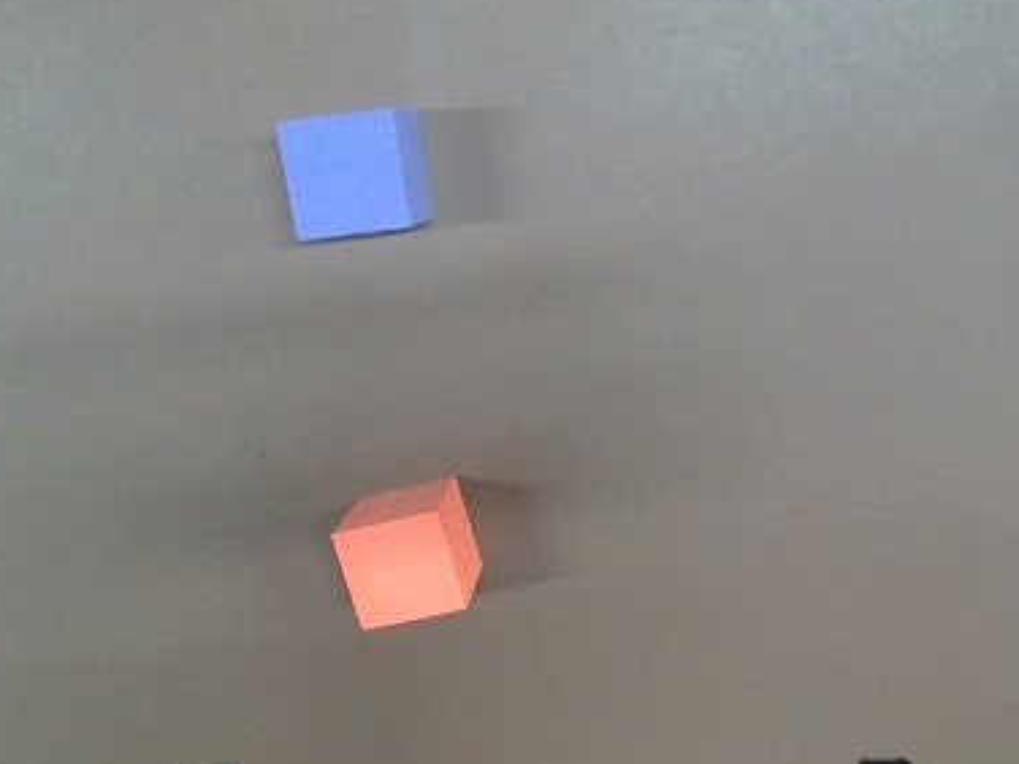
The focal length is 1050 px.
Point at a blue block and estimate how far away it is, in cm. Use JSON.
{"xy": [356, 163], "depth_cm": 52.3}
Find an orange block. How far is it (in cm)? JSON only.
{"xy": [405, 543], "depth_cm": 58.0}
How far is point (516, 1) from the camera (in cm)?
55.9
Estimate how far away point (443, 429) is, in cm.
62.4
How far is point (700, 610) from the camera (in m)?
0.65
